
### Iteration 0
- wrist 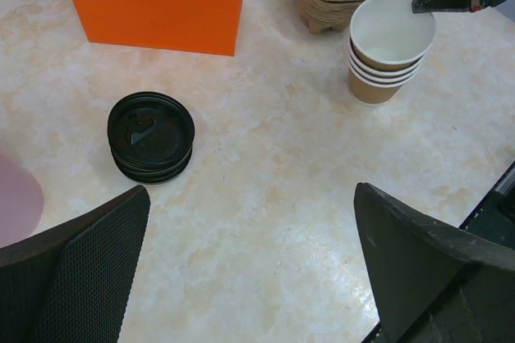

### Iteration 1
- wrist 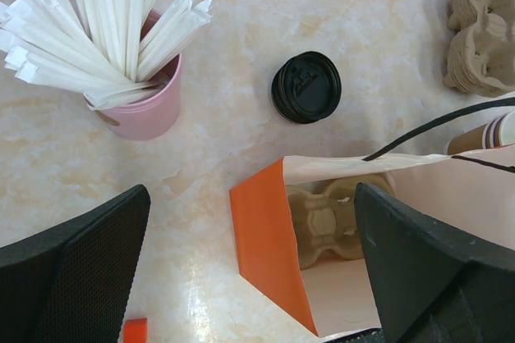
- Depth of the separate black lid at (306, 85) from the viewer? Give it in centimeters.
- approximately 48.8 cm
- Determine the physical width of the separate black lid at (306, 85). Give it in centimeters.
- approximately 10.2 cm
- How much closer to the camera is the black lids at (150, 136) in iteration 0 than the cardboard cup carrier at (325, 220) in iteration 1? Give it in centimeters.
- 6.0 cm

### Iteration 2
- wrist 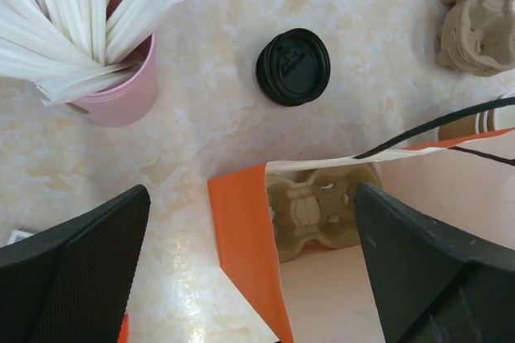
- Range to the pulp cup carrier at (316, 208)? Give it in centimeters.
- approximately 45.8 cm
